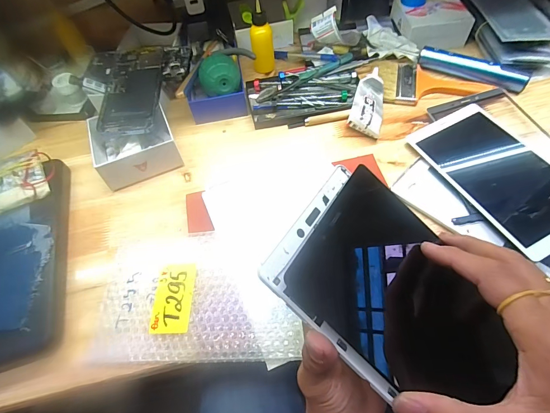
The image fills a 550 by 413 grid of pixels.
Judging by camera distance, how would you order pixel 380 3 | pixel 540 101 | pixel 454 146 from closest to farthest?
pixel 454 146
pixel 540 101
pixel 380 3

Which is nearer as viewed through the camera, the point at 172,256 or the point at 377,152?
the point at 172,256

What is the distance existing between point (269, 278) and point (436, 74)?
0.48m

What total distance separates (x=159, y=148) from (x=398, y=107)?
0.34m

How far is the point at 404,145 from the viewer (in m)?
0.43

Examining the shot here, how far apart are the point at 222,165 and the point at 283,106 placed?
13.0cm

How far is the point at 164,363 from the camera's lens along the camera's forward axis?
0.30 meters

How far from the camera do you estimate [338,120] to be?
18.28 inches

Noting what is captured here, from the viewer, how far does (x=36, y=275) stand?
1.126 feet

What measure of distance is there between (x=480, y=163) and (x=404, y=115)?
0.401ft

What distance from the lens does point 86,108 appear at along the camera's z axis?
1.622 ft

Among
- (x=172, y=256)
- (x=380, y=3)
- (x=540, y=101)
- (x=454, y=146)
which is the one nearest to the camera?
(x=172, y=256)

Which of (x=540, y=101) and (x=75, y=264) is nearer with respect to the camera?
(x=75, y=264)

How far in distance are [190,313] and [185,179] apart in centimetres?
18.6

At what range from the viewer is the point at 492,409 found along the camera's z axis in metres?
0.17

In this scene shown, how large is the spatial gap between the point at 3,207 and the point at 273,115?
0.36 metres

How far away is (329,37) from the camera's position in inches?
20.44

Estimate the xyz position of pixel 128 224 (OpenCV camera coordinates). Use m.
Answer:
(-0.182, 0.023, 0.398)

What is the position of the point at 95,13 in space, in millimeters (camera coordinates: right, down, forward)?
(-306, -329, 548)

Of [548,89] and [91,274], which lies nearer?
[91,274]

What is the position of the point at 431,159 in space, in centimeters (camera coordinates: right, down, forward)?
(20.1, -6.0, 41.2)

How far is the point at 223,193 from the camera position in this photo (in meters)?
0.40

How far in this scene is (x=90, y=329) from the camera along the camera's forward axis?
12.97 inches
